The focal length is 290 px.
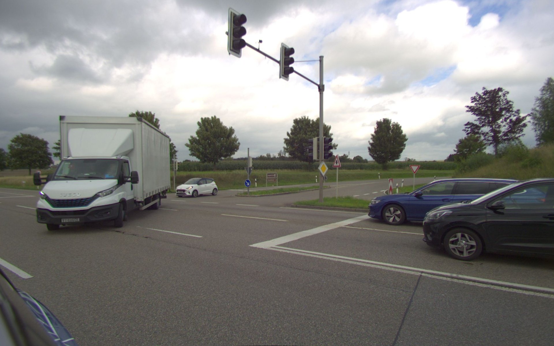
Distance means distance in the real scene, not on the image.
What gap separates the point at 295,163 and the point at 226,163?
1642cm

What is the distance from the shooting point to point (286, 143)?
55.3 metres

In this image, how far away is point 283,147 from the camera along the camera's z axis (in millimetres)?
55693

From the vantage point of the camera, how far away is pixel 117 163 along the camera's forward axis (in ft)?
33.2

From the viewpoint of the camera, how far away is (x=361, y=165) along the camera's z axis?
73.7 meters

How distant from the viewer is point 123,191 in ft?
31.2

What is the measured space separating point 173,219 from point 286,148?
45993 millimetres

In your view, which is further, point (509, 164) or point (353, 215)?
point (509, 164)

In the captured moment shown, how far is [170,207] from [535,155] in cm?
2786

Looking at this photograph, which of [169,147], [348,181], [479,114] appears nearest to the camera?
[169,147]

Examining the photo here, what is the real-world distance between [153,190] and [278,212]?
5368 millimetres

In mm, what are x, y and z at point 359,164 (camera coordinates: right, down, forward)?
(22927, -1947, 76267)

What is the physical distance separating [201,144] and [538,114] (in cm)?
4494

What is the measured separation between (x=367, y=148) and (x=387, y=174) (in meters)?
11.5

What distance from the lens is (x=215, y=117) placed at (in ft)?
165

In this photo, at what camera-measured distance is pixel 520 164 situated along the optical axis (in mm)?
22551

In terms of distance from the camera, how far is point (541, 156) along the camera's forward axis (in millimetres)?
22203

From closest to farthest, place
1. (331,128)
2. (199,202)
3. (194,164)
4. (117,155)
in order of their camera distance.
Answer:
(117,155)
(199,202)
(331,128)
(194,164)

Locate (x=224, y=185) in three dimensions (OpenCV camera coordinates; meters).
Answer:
(-6.20, 1.69, 37.15)

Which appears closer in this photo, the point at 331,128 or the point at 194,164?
the point at 331,128

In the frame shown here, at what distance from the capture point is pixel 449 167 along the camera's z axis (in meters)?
73.0

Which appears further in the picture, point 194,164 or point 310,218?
point 194,164

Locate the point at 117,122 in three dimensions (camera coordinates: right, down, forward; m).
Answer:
(-5.65, -1.75, 10.47)
